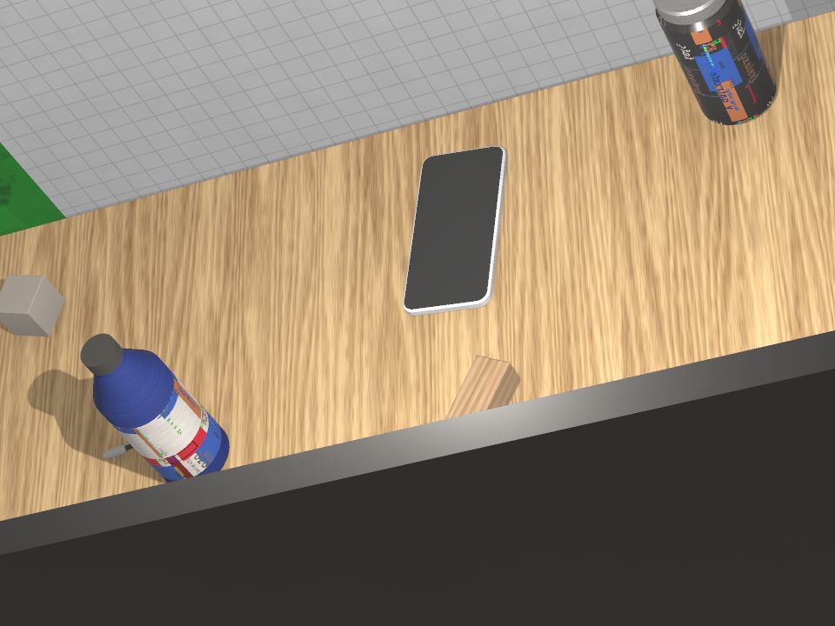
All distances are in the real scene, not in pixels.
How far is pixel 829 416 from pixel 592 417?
107 mm

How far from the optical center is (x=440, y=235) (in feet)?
6.440

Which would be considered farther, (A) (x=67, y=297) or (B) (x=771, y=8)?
(B) (x=771, y=8)

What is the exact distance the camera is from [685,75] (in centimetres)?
188.4

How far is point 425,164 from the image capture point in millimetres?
2012

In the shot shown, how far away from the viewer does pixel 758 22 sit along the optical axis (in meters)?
2.406

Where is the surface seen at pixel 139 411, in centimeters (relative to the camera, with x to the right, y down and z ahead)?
(-21.4, 7.6, 184.0)

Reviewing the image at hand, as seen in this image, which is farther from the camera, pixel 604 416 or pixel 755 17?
pixel 755 17

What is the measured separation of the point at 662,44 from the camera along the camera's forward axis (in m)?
2.432

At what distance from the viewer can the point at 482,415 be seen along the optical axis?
1115 millimetres

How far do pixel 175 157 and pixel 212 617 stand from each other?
1.384m

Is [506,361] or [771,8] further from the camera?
[771,8]

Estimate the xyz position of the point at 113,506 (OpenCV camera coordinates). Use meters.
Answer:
(-0.149, 0.095, 1.171)

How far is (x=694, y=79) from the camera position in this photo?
1.875m

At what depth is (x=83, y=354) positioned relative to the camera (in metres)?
1.825

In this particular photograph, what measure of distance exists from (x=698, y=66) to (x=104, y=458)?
1.918 feet

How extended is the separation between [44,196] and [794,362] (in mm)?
2284
